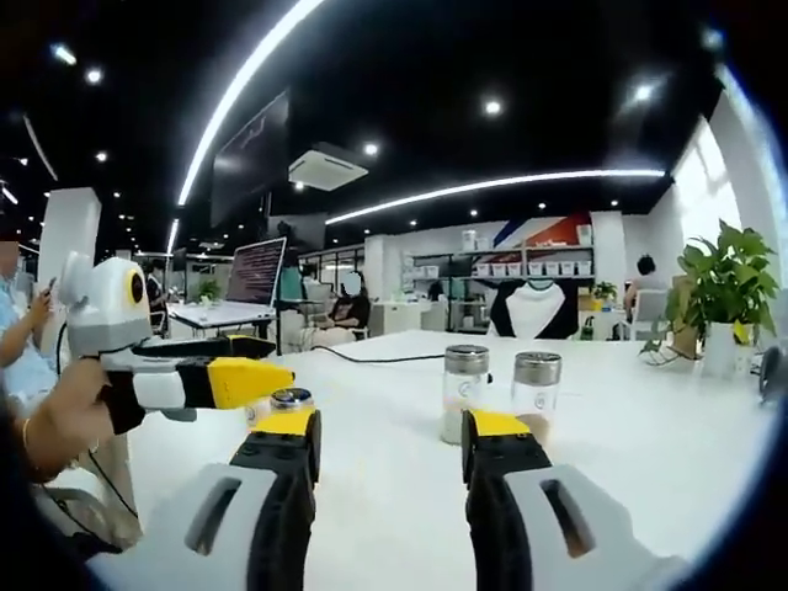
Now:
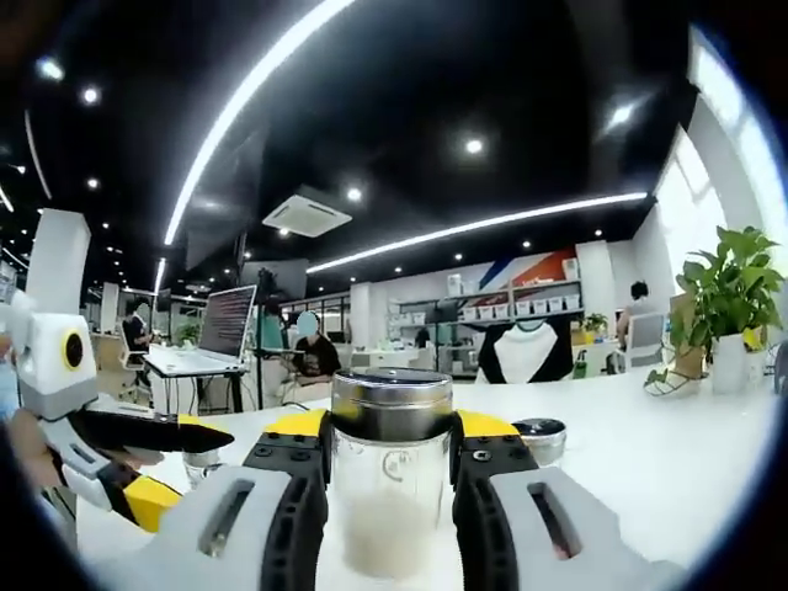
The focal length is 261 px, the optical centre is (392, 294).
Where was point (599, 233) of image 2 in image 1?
[614, 203]
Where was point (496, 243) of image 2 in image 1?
[512, 202]
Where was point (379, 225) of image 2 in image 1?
[395, 180]
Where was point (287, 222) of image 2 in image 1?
[303, 176]
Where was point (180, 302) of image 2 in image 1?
[193, 260]
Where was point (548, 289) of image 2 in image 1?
[561, 253]
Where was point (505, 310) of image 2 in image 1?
[518, 269]
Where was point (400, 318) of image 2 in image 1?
[414, 270]
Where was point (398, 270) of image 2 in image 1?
[413, 223]
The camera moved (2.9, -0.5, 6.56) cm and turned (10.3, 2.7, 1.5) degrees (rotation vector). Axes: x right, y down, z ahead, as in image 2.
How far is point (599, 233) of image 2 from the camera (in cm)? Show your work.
In image 1: (614, 203)
Lens distortion: too large to triangulate
Estimated depth ≈ 368.1 cm
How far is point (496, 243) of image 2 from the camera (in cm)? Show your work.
In image 1: (512, 202)
Lens distortion: too large to triangulate
Estimated depth ≈ 497.3 cm
